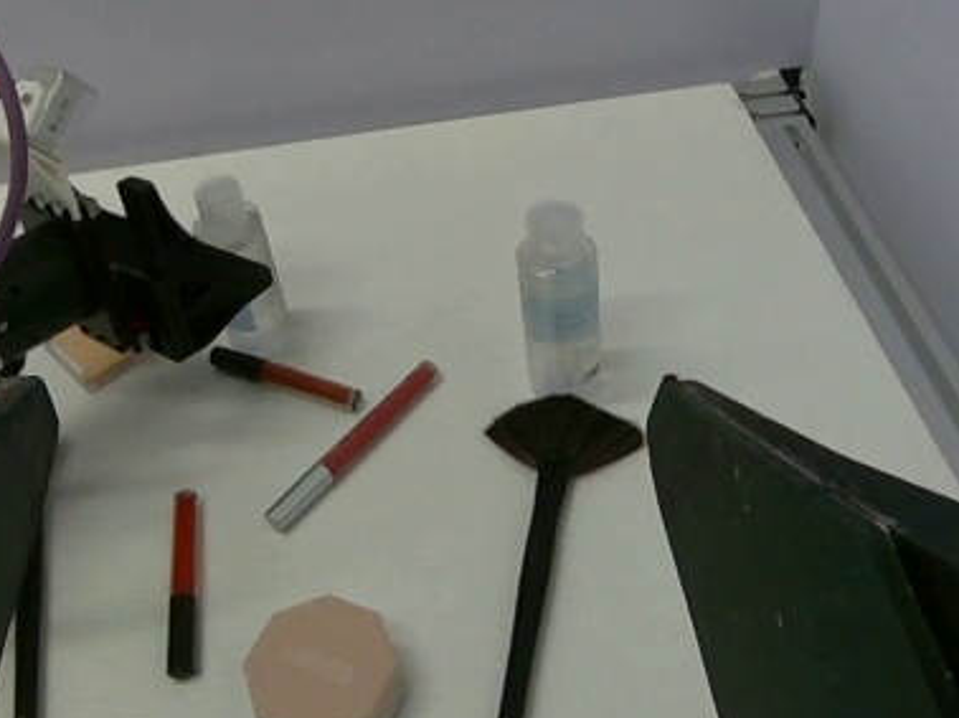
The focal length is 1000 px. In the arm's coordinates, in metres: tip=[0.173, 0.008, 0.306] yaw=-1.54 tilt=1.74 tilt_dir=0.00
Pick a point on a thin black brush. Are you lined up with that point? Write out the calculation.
Thin black brush: at (559, 437)
Where the gripper would land if lowered straight down: below the picture
Offset right in the picture ≈ 0.055 m
Offset up in the picture ≈ 0.241 m
Picture right, in the arm's axes = (cos(yaw), sin(yaw)) = (cos(-1.54), sin(-1.54)) = (0.031, -1.000)
Picture up, in the arm's axes = (-sin(yaw), cos(yaw)) = (1.000, 0.031)
Move = offset right × picture right + offset up × picture up = 0.055 × (0.031, -1.000) + 0.241 × (1.000, 0.031) = (0.243, -0.048) m
New position = tip + move = (0.173, 0.008) + (0.243, -0.048) = (0.416, -0.040) m
Distance to move = √(0.243² + (-0.048)²) = 0.248 m
Lined up (within 0.02 m)? 0.248 ≥ 0.02, so no
